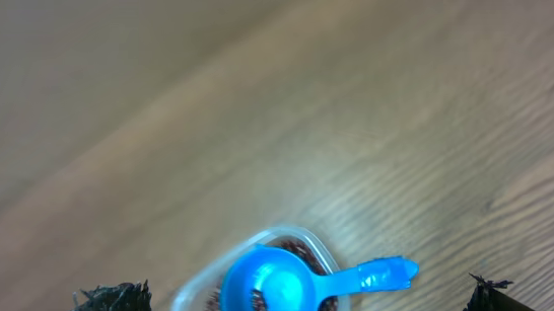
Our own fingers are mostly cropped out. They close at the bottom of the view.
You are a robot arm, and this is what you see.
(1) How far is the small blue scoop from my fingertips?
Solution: 24.8 cm
